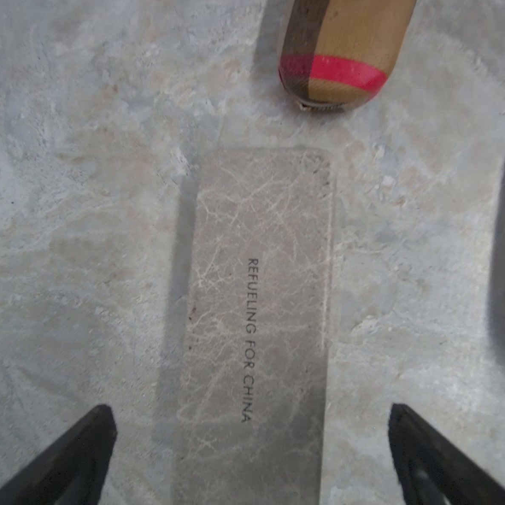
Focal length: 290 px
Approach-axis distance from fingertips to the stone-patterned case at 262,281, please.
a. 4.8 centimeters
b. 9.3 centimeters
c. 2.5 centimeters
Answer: a.
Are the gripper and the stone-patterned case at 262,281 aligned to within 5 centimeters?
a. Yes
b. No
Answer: a.
